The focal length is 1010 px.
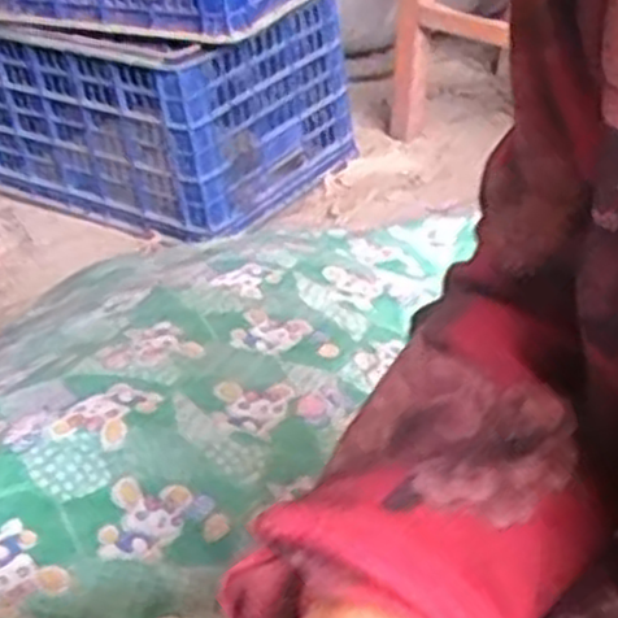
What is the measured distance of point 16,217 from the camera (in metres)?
1.498

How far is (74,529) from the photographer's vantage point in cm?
59.1

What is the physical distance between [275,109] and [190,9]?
0.705ft

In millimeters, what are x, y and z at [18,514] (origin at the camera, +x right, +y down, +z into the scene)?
(-169, 120, 598)

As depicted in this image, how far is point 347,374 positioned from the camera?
724mm

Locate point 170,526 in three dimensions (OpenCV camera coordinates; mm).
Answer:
(-81, 128, 598)

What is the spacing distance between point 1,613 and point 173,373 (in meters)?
0.185

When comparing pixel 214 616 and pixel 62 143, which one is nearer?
pixel 214 616

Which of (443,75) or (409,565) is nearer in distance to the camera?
(409,565)

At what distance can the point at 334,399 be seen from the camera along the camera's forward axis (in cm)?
69.0

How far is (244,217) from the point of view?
139.4 centimetres

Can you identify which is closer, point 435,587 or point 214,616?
point 435,587

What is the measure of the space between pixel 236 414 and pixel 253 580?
1.223 ft

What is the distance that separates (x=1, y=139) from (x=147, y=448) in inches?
41.79

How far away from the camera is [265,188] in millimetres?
1406

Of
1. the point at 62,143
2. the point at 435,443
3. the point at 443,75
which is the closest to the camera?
the point at 435,443

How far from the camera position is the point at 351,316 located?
2.579ft

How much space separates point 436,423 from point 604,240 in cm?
8.4

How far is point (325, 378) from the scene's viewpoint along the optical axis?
0.703 metres

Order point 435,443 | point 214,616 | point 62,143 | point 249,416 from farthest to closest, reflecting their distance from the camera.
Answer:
point 62,143 > point 249,416 > point 214,616 > point 435,443

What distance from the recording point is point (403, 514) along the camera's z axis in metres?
0.237

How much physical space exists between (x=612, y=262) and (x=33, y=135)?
4.559ft

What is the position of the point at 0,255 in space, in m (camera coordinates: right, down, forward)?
(-0.416, -0.072, 1.402)
